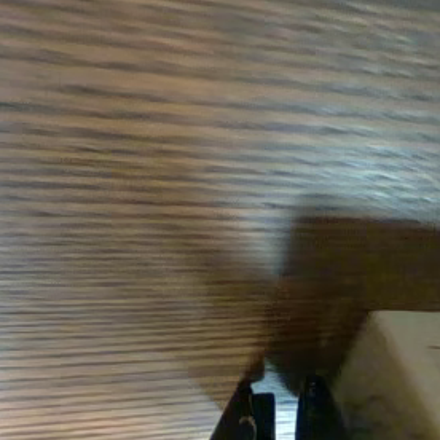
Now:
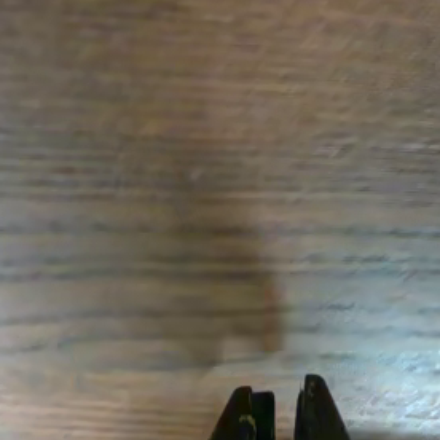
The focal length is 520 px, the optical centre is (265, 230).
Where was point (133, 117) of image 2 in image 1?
out of view
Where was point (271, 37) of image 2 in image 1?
out of view
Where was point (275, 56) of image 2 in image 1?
out of view
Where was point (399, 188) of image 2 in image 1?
out of view
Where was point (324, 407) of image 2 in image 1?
on the gripper
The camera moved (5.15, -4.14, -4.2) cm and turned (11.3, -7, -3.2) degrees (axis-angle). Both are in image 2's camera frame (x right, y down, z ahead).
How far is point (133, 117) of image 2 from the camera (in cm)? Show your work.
Same point in image 1: out of view, so can't triangulate
Depth ≈ 8.7 cm
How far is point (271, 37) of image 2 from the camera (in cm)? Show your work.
Same point in image 1: out of view, so can't triangulate
Depth ≈ 8.4 cm
